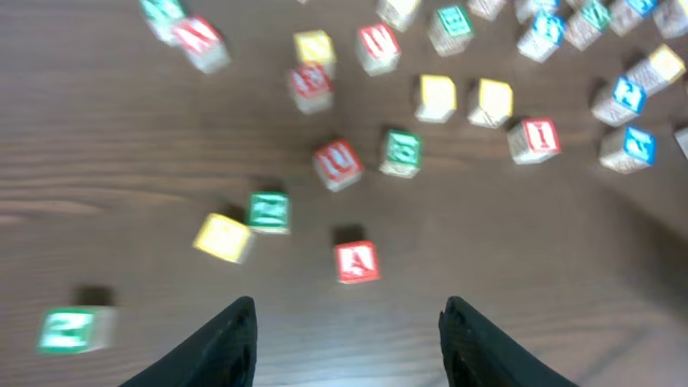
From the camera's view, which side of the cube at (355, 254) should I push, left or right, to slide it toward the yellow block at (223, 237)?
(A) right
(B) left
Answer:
(A) right
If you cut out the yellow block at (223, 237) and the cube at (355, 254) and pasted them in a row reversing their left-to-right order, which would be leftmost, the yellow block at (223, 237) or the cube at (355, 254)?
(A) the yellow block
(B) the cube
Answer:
(B) the cube
